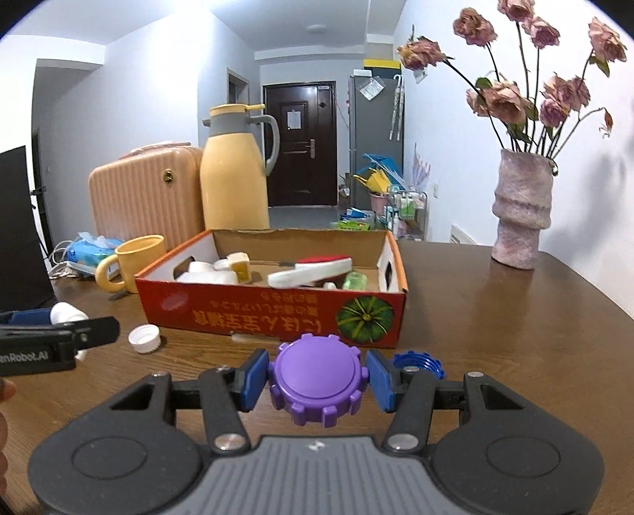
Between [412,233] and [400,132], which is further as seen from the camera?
[400,132]

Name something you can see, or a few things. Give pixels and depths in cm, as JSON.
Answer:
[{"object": "red cardboard box", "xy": [274, 313], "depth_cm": 30.6}, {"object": "purple ridged plastic cap", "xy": [319, 384], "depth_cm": 12.1}, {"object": "brown wooden tabletop", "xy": [495, 317], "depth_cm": 35.4}]

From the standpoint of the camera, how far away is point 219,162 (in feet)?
1.655

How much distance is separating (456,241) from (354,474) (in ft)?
4.966

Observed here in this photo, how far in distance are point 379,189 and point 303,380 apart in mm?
2617

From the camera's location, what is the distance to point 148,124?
2.298 metres

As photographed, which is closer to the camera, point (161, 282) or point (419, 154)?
point (161, 282)

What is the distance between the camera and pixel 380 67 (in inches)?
94.59

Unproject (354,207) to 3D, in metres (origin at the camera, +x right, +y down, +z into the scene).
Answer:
(0.387, -0.845, 3.087)

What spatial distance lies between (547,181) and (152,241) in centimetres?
75.5

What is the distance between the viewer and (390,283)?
1.192 ft

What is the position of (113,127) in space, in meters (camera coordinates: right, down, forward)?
(-2.233, -1.736, 2.301)

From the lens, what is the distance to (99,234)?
0.566 meters

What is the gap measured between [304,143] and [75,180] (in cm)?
340.0

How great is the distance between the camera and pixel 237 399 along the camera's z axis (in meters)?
0.092

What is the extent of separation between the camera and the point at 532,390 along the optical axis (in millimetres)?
227

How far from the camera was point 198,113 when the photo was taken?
2287mm
